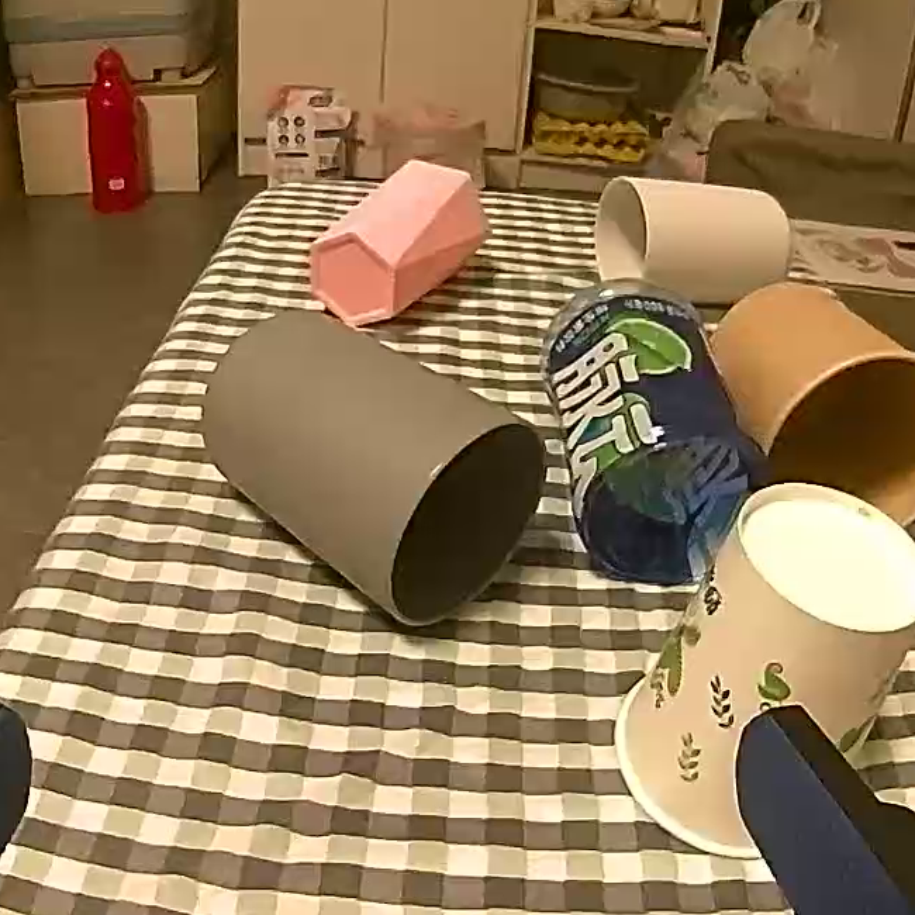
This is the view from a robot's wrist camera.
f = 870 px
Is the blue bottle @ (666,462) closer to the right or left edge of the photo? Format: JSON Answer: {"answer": "right"}
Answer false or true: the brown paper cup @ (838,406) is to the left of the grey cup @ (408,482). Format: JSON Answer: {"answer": "false"}
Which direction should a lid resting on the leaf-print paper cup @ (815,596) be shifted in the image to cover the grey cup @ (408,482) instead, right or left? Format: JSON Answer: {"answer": "left"}
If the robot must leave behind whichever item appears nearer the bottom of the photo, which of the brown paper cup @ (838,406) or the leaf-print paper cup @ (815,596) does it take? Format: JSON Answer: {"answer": "the brown paper cup"}
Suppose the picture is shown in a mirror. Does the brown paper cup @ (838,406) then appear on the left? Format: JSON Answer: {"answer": "yes"}
